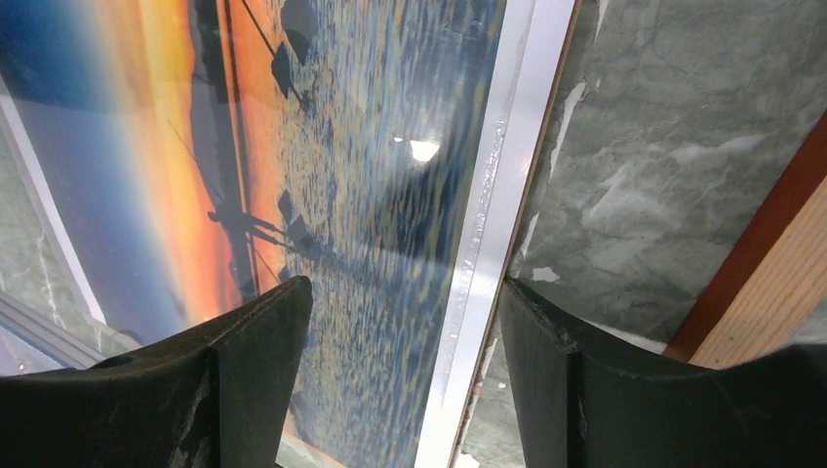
Operator: pointing line of jaws within 40 mm of the board at x=254, y=129
Write 1 for yes and 0 for no.
Robot: 0
Operator: In gripper-forward terms, how far away is the board at x=254, y=129 from the tips? Reply in plain English.
Robot: Projected onto the approach axis, the distance from the fingertips to the board at x=254, y=129 comes to 57 mm.
